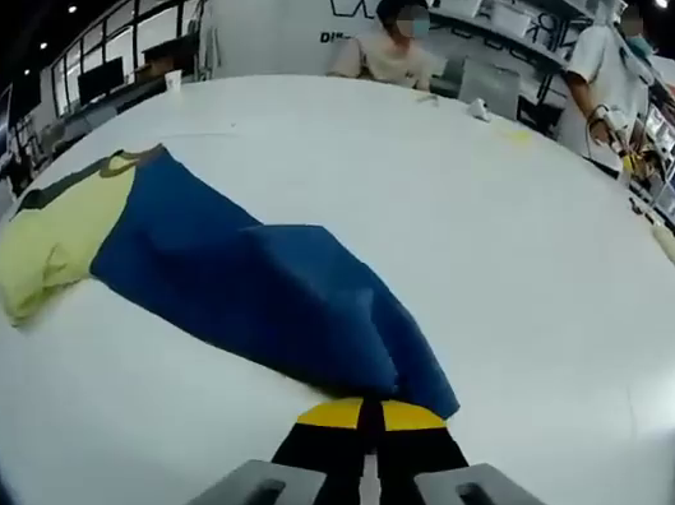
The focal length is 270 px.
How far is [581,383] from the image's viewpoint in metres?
0.112

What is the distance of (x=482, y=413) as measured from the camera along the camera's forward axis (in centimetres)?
10.8

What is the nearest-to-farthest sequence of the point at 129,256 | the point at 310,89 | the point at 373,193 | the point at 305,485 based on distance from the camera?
the point at 305,485 → the point at 129,256 → the point at 373,193 → the point at 310,89

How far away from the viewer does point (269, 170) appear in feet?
0.875

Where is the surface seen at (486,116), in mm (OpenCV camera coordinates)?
(386, -376, 576)

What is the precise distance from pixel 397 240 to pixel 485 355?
0.105m

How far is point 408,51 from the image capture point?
99.9cm

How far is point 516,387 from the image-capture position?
117 mm

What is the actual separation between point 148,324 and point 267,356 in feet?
0.282

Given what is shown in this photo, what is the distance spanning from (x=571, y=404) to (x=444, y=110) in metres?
0.645

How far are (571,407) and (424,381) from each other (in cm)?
11.4

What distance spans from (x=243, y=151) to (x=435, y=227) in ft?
0.793

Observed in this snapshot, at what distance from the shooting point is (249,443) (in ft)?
0.319

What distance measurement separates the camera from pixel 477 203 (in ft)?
0.826

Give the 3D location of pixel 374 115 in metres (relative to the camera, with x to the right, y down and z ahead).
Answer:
(0.061, -0.248, 0.437)

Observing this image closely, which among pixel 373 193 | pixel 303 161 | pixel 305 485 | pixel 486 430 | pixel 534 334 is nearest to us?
pixel 305 485

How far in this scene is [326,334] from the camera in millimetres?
119

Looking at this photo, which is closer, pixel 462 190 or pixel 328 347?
pixel 328 347

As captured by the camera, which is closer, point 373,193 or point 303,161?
point 373,193

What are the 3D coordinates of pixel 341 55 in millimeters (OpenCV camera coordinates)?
(-6, -932, 1022)

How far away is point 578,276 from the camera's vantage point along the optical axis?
0.613 feet

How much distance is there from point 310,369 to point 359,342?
0.089ft

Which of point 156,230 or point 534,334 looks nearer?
point 534,334
